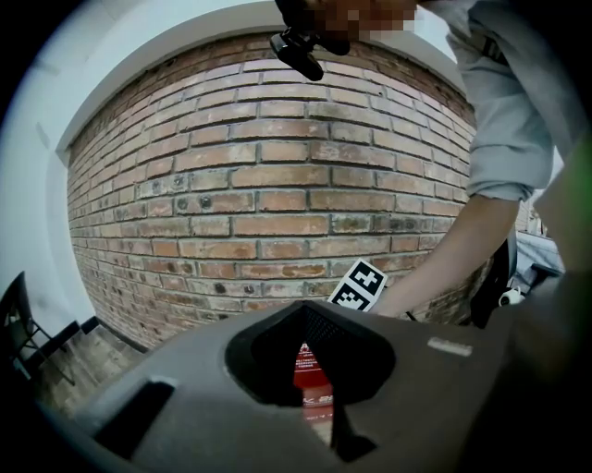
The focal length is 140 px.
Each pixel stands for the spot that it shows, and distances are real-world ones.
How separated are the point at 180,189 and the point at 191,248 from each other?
162mm

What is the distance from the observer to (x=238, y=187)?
31.1 centimetres

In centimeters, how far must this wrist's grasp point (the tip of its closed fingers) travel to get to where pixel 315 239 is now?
24.3

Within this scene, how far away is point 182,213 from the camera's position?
311mm

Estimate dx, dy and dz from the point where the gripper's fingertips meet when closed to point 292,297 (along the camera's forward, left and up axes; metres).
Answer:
(0.267, 0.026, -0.128)

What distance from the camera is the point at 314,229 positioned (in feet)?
1.120

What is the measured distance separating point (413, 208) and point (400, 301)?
0.311 metres

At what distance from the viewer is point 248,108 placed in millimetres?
271

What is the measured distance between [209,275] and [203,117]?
441 millimetres

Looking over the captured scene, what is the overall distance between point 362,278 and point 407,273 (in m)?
0.318

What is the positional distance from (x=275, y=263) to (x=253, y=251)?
63 millimetres

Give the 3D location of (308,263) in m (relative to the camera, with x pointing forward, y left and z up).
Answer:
(0.359, -0.025, -0.076)

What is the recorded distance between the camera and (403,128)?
0.299 m

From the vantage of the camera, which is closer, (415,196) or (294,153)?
(294,153)

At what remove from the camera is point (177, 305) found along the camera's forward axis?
0.365 meters

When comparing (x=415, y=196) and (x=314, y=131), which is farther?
(x=415, y=196)

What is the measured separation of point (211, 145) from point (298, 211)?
0.282 meters

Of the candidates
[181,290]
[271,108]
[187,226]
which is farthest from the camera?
[181,290]

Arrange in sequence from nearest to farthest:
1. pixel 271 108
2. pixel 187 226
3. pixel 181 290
pixel 271 108 → pixel 187 226 → pixel 181 290

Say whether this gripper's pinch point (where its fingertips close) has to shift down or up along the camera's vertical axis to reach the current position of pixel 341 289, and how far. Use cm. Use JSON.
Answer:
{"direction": "down", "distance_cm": 3.9}

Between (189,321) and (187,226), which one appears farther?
(189,321)

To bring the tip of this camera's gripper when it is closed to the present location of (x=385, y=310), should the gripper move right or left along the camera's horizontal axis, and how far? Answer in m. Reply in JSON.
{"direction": "right", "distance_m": 0.133}

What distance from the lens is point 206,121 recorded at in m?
0.268

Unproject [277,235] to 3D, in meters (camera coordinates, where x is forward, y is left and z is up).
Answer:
(0.340, 0.052, -0.001)

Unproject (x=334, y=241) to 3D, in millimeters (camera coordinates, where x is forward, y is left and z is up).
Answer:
(351, -91, -18)

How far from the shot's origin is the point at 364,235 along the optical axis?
13.91 inches

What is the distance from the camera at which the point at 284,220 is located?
0.333m
